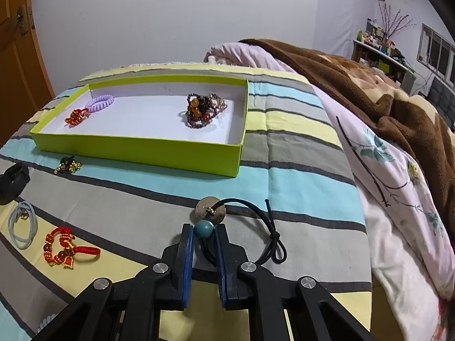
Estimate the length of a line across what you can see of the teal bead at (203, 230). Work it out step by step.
Actual span: about 1.2 cm
Opposite edges: (203, 238), (205, 219)
Span in the image = sqrt((205 - 203)^2 + (238 - 219)^2) = 19 px
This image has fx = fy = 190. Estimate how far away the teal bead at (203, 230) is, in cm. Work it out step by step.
Depth = focal length * actual span / span in the image = 190 * 1.2 / 19 = 12.0 cm
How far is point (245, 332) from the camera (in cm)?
8.5
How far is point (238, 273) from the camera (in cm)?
7.3
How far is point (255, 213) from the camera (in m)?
0.138
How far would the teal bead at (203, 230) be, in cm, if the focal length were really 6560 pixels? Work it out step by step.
Depth = focal length * actual span / span in the image = 6560 * 1.2 / 19 = 414.3 cm
